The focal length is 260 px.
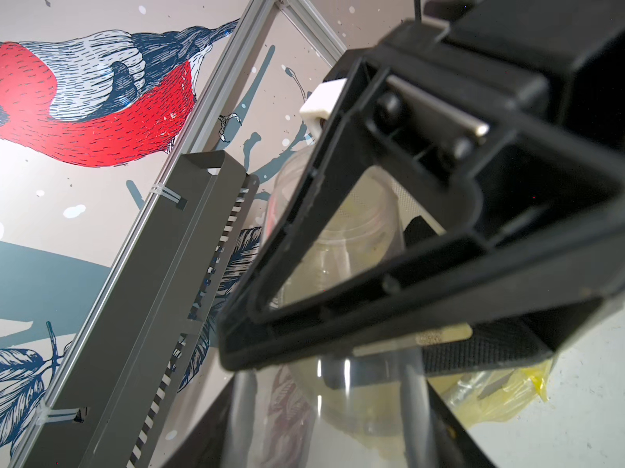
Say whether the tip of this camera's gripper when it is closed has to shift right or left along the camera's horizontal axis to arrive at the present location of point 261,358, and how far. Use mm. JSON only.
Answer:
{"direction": "left", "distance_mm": 17}

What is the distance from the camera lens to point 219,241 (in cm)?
35.0

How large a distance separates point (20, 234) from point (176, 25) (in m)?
0.37

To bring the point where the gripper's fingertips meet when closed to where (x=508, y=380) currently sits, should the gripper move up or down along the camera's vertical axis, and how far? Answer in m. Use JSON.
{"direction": "down", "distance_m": 0.060}

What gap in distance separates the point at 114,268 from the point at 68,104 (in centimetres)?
22.0

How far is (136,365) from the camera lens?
273mm

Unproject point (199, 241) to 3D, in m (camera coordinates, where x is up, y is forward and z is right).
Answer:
(-0.008, 0.311, -0.128)

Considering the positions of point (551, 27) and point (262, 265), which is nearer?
point (551, 27)

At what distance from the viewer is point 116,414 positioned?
264 mm

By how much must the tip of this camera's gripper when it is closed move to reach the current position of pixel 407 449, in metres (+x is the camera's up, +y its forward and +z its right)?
(0.006, -0.041, 0.015)

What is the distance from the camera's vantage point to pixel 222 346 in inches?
2.63

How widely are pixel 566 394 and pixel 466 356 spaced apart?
13.87 inches

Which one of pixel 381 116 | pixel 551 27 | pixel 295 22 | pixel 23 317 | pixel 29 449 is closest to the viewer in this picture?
pixel 551 27

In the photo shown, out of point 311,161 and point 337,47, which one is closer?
point 311,161

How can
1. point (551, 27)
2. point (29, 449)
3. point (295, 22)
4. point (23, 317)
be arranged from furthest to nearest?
1. point (295, 22)
2. point (23, 317)
3. point (29, 449)
4. point (551, 27)

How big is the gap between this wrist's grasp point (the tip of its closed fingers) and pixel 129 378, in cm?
26.6

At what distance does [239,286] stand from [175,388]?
0.31m

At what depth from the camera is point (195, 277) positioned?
313 millimetres

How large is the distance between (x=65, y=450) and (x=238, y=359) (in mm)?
441

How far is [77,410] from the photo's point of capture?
13.35 inches

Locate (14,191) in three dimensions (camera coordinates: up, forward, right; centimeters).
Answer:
(5.0, 35.0, -37.2)

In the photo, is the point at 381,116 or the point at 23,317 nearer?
the point at 381,116

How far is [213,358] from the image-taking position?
1.622 ft

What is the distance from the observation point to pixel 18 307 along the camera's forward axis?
353 millimetres

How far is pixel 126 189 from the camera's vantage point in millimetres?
417

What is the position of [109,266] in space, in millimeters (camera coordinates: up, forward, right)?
(-45, 406, -296)

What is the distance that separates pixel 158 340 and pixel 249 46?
47.9 cm
